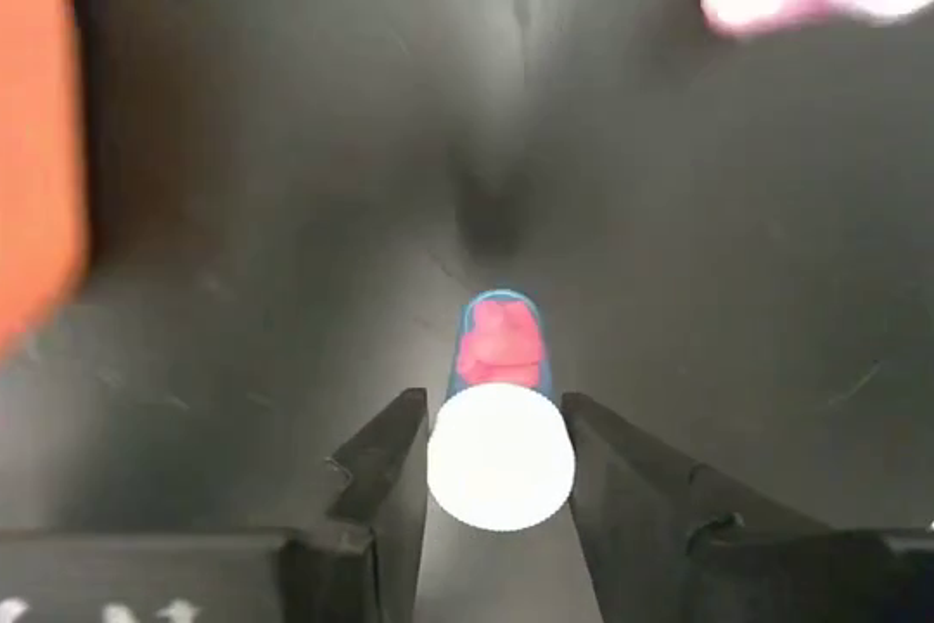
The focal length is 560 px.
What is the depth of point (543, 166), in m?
0.173
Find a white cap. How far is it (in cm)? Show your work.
Location: (500, 464)
Edge pixels: (501, 383), (501, 530)
Size in pixels = 530 - 383 = 147 px
Physical size ≈ 2.5 cm
Depth = focal length · physical size / size in pixels = 560 · 2.5 / 147 = 9.5 cm
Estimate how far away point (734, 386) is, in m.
0.201
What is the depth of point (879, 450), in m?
0.212
